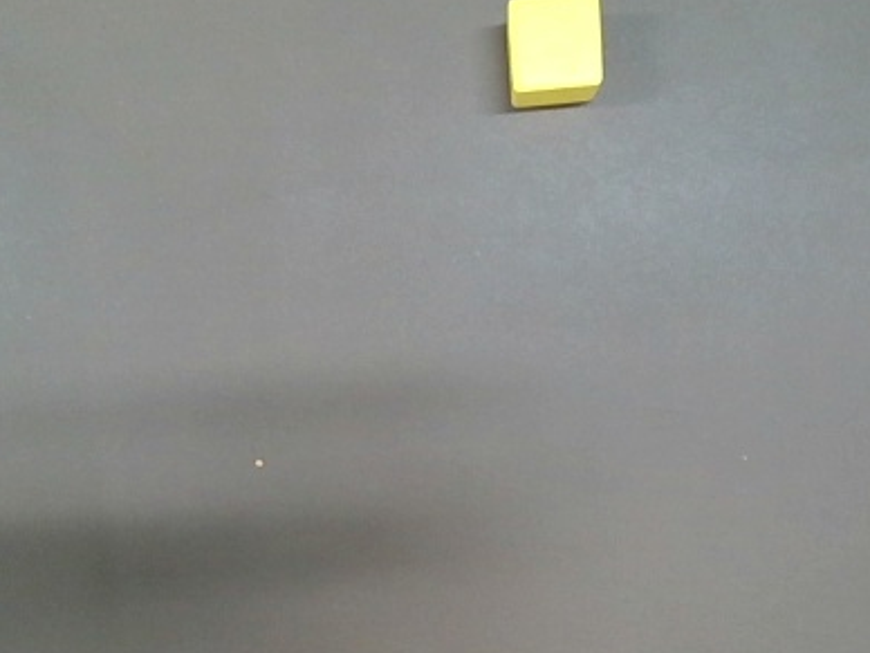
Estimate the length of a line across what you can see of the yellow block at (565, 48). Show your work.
True size ≈ 5.0 cm
Opposite edges: (510, 51), (602, 46)
Size in pixels = sqrt((602 - 510)^2 + (51 - 46)^2) = 92 px
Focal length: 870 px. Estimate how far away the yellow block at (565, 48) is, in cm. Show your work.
Distance from the camera = focal length * true size / size in pixels = 870 * 5.0 / 92 = 47.3 cm
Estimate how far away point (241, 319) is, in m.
0.546
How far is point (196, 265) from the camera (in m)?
0.541
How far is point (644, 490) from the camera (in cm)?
55.6
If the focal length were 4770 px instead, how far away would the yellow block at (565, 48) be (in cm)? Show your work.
Distance from the camera = focal length * true size / size in pixels = 4770 * 5.0 / 92 = 259.2 cm
